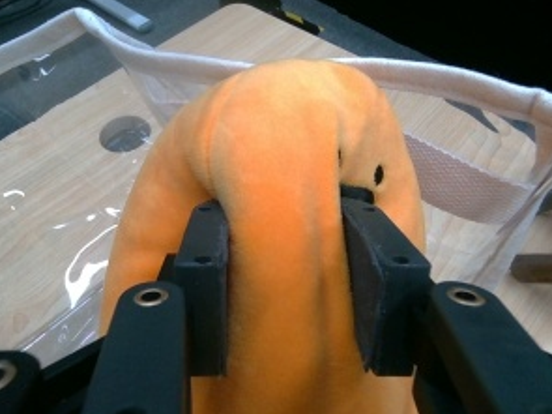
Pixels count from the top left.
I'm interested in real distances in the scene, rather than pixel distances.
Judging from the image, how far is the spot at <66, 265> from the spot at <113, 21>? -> ~158.1 cm
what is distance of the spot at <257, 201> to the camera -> That's 9.0 cm.
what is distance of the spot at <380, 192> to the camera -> 12.3 cm.
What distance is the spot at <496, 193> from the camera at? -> Estimated at 15.5 cm.
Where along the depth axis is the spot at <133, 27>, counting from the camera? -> I'd estimate 152.0 cm.
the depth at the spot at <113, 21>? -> The camera is 158.1 cm from the spot at <113, 21>.
